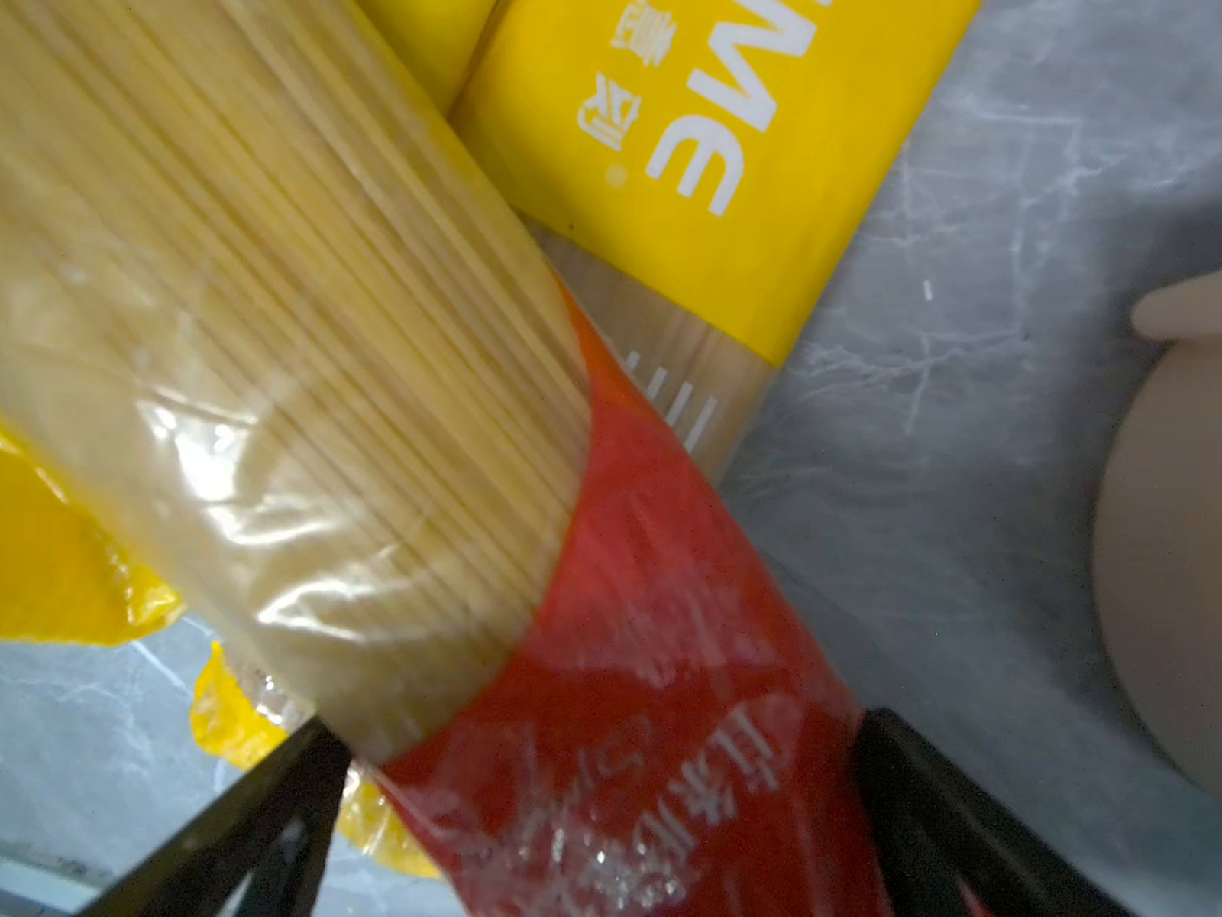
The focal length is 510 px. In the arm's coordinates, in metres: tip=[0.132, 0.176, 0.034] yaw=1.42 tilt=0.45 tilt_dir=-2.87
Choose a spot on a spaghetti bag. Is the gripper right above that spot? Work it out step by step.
Spaghetti bag: at (170, 215)
Going straight down, the gripper lands at: (590, 735)
Gap right in the picture ≈ -0.042 m
Gap up in the picture ≈ 0.078 m
Picture right, in the arm's axes = (cos(yaw), sin(yaw)) = (cos(1.42), sin(1.42)) = (0.150, 0.989)
Picture up, in the arm's axes = (-sin(yaw), cos(yaw)) = (-0.989, 0.150)
Move = gap right × picture right + gap up × picture up = -0.042 × (0.150, 0.989) + 0.078 × (-0.989, 0.150) = (-0.083, -0.030) m
Goal = tip + move = (0.132, 0.176) + (-0.083, -0.030) = (0.049, 0.146) m
Length of the move = √((-0.083)² + (-0.030)²) = 0.088 m
Lined up (within 0.02 m)? 0.088 ≥ 0.02, so no
